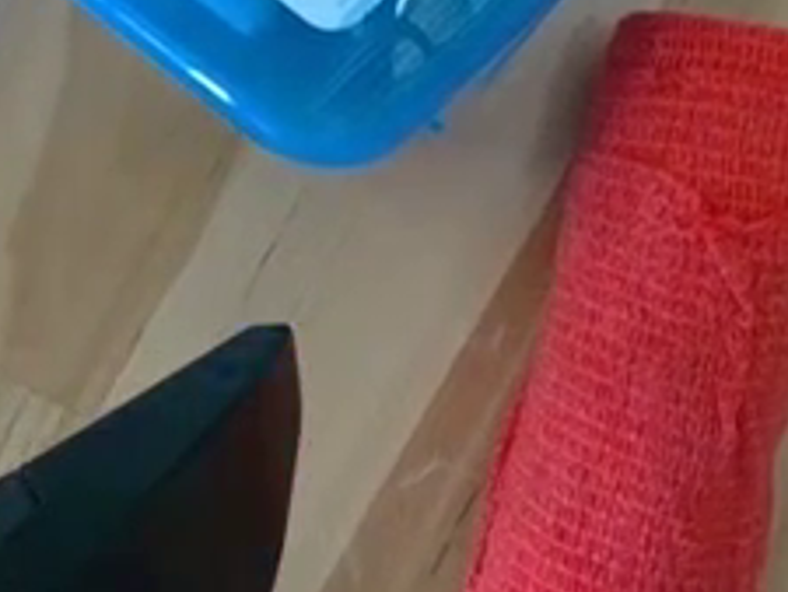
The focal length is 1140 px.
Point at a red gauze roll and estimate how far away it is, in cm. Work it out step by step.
Location: (674, 380)
Opposite edges: (519, 385), (780, 453)
Size in pixels = sqrt((780 - 519)^2 + (453 - 385)^2) = 270 px
Actual size: about 4.0 cm
Distance = focal length * actual size / size in pixels = 1140 * 4.0 / 270 = 16.9 cm
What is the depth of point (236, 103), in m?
0.134
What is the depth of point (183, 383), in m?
0.091
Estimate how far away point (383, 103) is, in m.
0.135
